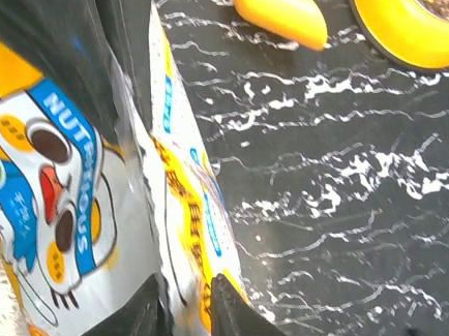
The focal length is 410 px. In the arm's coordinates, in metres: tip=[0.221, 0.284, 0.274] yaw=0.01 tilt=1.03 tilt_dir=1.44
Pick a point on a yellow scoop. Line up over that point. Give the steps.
Yellow scoop: pixel (272, 3)
Where the gripper would land: (187, 283)
Gap right in the image ~ 0.131 m
Gap up in the image ~ 0.284 m
Image right, in the arm's axes = (cos(yaw), sin(yaw)) = (cos(0.01), sin(0.01)) = (1.000, 0.010)
Image up, in the arm's axes = (-sin(yaw), cos(yaw)) = (-0.010, 1.000)
Move = gap right * image right + gap up * image up = 0.131 * (1.000, 0.010) + 0.284 * (-0.010, 1.000) = (0.128, 0.285) m
Goal = tip + move = (0.221, 0.284) + (0.128, 0.285) = (0.349, 0.569) m
Distance to move = sqrt(0.128**2 + 0.285**2) = 0.312 m
Lined up already (within 0.02 m)? 0.312 >= 0.02, so no
